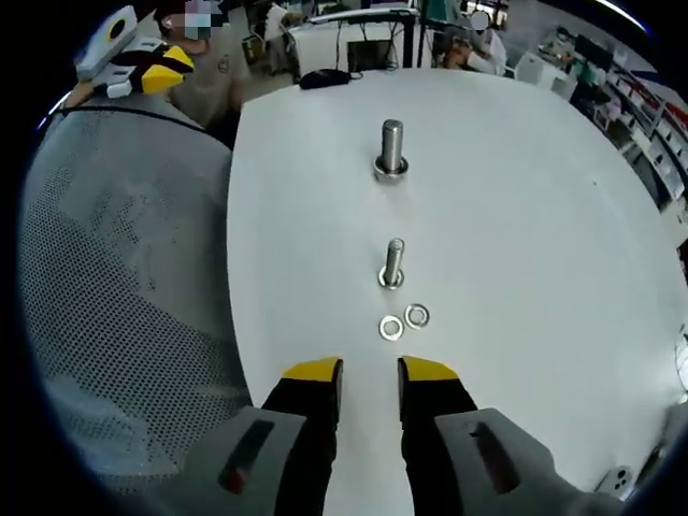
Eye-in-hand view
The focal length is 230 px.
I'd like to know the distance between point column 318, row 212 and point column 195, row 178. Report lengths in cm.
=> 19 centimeters
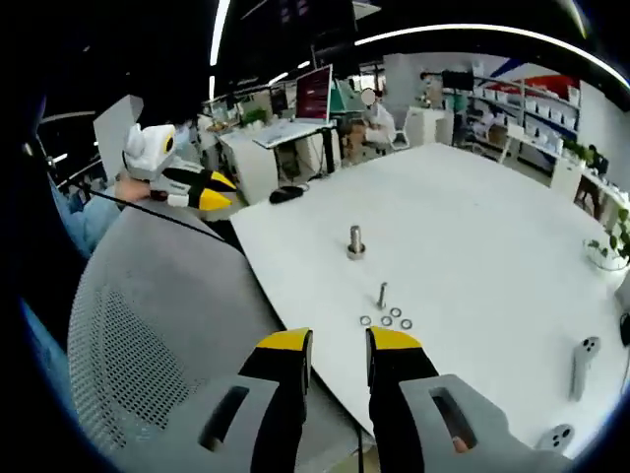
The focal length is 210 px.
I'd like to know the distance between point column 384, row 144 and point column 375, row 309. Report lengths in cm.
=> 259 centimeters
